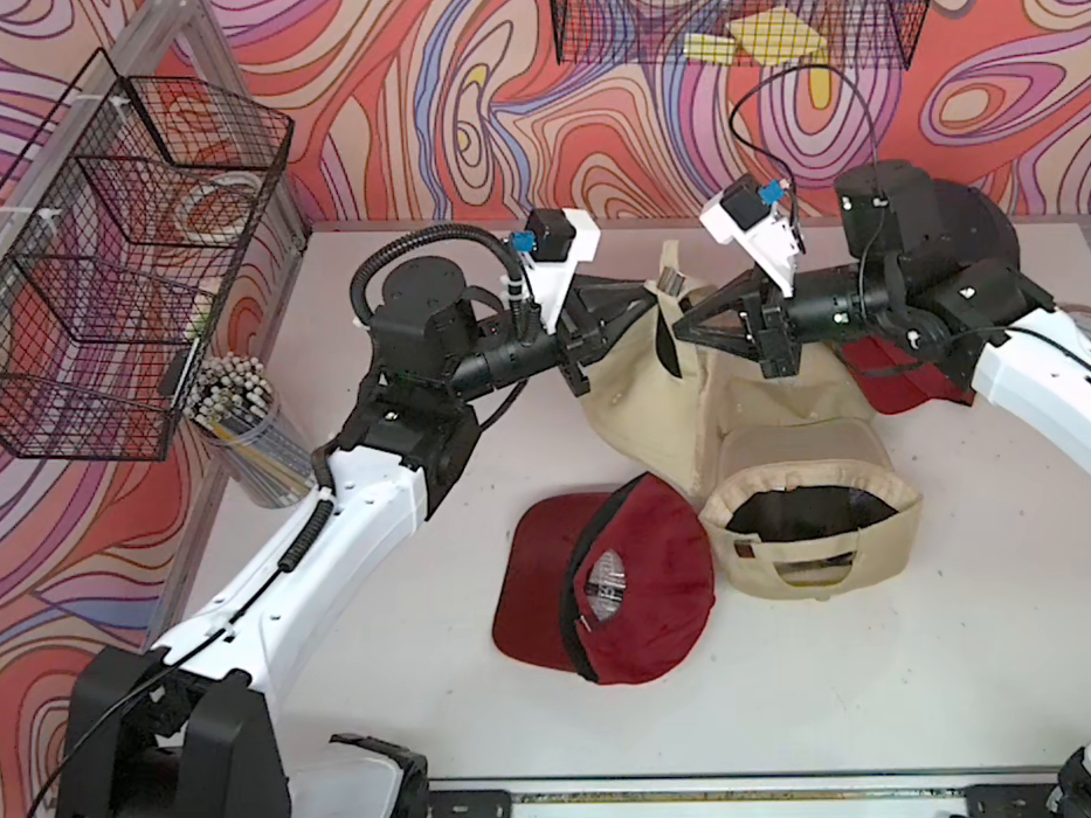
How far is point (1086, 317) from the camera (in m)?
1.084
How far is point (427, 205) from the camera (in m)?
1.243
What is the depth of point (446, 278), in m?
0.599
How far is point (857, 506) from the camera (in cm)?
89.7
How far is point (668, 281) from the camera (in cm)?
70.3
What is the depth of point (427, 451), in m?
0.586
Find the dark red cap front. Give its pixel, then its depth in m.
(617, 586), 0.890 m
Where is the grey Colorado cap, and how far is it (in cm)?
(933, 222), 60.3 cm
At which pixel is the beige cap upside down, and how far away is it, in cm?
(794, 511), 89.2 cm
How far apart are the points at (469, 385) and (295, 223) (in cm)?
71.8
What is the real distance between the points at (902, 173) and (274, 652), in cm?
48.5
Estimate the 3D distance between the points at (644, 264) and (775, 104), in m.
0.514
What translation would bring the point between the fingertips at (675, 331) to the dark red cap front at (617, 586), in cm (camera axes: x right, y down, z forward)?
-5.8, 27.0, 17.8
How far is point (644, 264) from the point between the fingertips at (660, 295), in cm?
3.4
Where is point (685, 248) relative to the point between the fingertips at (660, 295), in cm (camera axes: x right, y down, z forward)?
2.0, -3.5, -5.6
